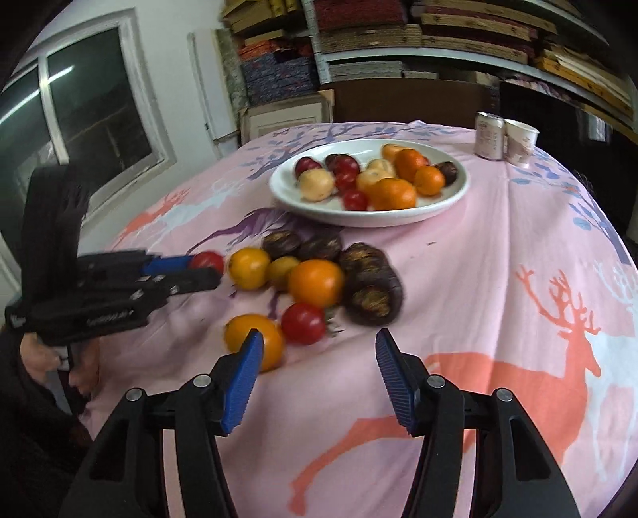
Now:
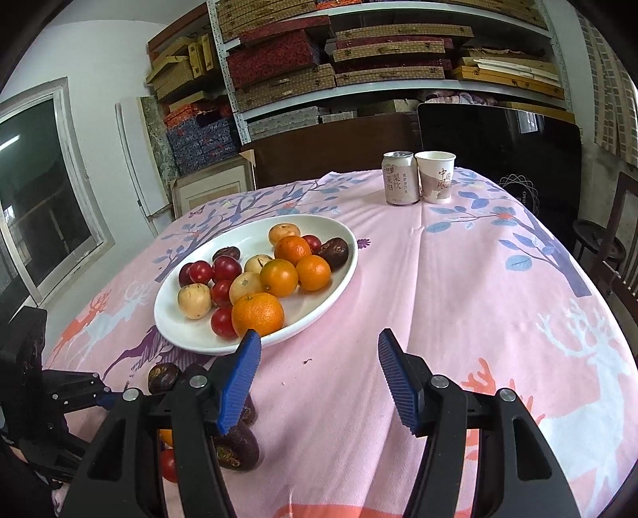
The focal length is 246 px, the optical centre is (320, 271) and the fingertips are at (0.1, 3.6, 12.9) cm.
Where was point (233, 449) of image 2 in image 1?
[388, 293]
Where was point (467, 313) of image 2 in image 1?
[548, 239]
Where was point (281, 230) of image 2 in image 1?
[393, 148]
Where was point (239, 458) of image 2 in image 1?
[391, 304]
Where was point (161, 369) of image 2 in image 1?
[284, 233]
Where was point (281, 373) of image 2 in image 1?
[409, 248]
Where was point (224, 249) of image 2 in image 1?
[335, 154]
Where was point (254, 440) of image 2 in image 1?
[405, 289]
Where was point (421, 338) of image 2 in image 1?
[518, 245]
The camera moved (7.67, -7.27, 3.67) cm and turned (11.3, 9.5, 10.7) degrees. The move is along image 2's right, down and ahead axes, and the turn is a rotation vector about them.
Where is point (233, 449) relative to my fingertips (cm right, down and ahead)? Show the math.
Match in image 1: (388, 293)
Lens distortion: too large to triangulate
Depth by eye ≈ 11.7 cm
Right of the camera ≈ -5.5 cm
Down from the camera ≈ 11.1 cm
From the fingertips = (right, down, depth) - fingertips = (-5.5, 11.1, 11.7) - (0.1, 3.6, 12.9) = (-5.6, 7.5, -1.2) cm
Is that point where the fingertips would close? no
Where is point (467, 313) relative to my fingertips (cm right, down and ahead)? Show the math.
Match in image 1: (548, 239)
Lens distortion: too large to triangulate
Depth by eye ≈ 18.3 cm
Right of the camera ≈ 12.6 cm
Down from the camera ≈ 3.6 cm
From the fingertips = (right, down, depth) - fingertips = (12.6, 3.6, 18.3) - (0.1, 3.6, 12.9) = (12.5, 0.0, 5.4) cm
Is that point where the fingertips would close? no
